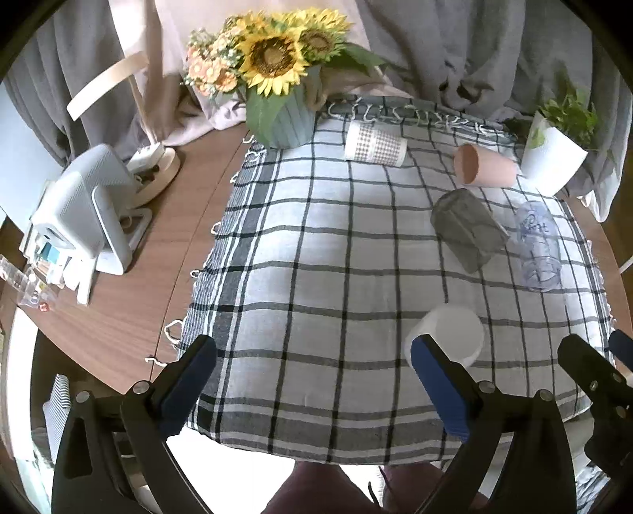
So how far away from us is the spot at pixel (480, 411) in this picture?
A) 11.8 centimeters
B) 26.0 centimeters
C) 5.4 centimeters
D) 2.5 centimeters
C

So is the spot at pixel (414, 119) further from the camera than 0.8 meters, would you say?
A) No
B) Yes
A

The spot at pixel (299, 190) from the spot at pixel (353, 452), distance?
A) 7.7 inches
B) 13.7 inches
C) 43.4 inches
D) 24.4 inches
B

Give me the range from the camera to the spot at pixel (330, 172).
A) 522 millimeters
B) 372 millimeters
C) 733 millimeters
B

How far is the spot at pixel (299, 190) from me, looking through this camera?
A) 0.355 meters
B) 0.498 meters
A

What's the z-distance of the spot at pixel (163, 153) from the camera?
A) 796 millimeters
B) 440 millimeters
B

